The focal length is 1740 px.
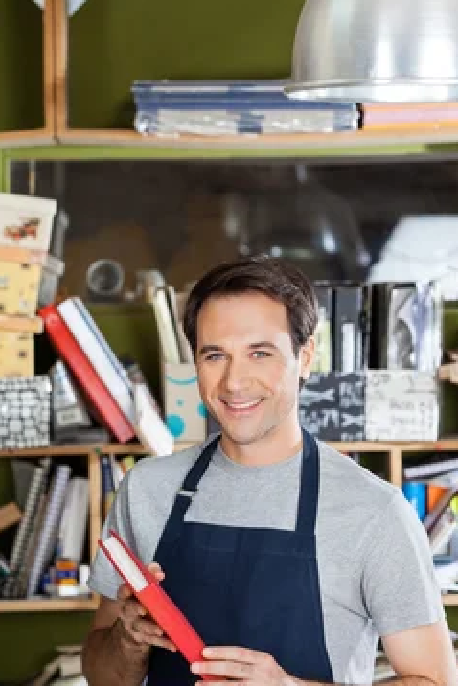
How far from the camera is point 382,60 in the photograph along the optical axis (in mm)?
2565

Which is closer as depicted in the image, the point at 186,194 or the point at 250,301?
the point at 250,301

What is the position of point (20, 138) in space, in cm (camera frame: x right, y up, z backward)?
(-57, 56, -477)

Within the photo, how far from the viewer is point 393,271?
507 cm

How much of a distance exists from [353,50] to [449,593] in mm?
2571

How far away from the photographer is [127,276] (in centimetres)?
506

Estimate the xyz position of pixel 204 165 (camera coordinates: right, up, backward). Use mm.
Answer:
(-73, 516, -5072)

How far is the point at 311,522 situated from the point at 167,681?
365 millimetres

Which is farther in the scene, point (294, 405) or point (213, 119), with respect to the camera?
point (213, 119)

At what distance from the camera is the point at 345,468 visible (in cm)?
297

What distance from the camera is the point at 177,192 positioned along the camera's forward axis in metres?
5.08

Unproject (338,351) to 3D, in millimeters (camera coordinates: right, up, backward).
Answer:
(300, -24, -4769)

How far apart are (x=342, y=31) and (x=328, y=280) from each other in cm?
246

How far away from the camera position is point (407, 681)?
277cm

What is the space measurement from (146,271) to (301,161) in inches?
21.7

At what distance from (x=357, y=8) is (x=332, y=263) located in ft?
8.18

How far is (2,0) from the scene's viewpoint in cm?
509

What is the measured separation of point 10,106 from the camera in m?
5.10

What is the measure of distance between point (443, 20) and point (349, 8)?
0.46 feet

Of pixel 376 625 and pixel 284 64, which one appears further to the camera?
pixel 284 64

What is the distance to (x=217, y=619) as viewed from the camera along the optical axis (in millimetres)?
2940
